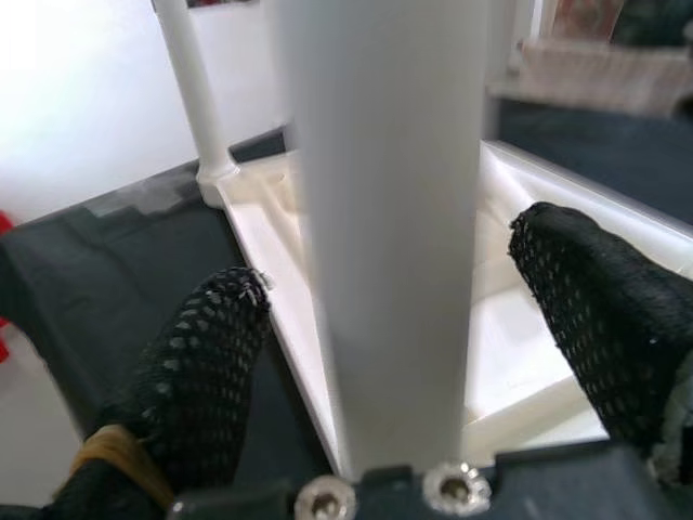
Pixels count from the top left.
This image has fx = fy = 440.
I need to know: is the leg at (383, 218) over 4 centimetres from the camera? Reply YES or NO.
YES
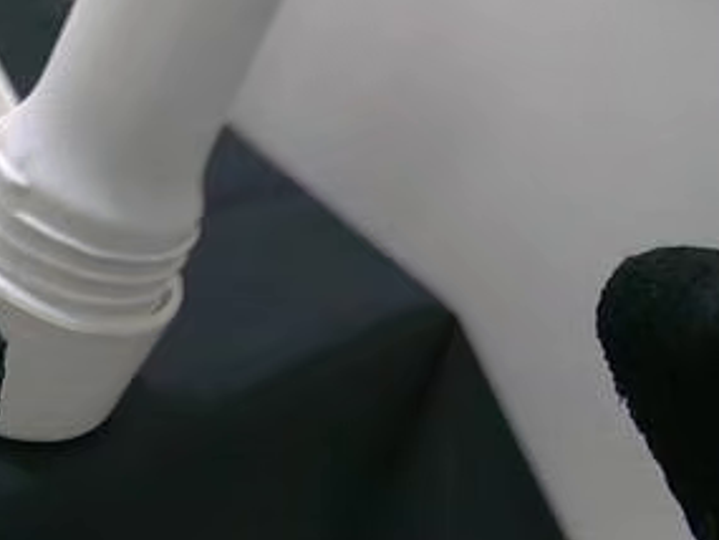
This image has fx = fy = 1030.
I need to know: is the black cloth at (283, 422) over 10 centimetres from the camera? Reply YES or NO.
YES
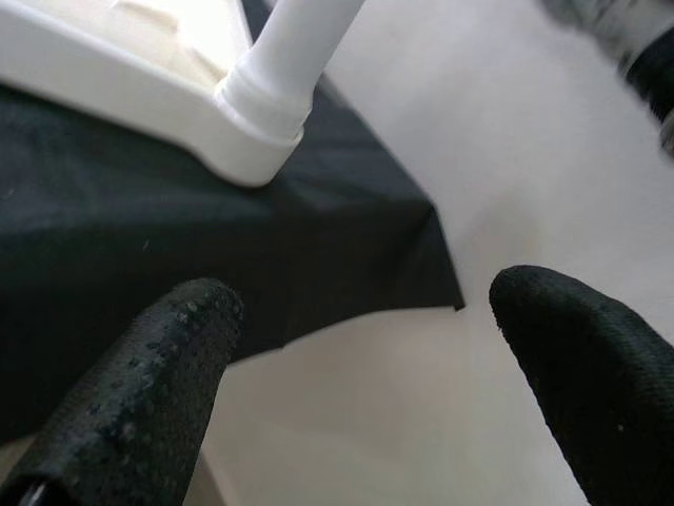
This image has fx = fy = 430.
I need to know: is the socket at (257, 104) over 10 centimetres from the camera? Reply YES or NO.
YES
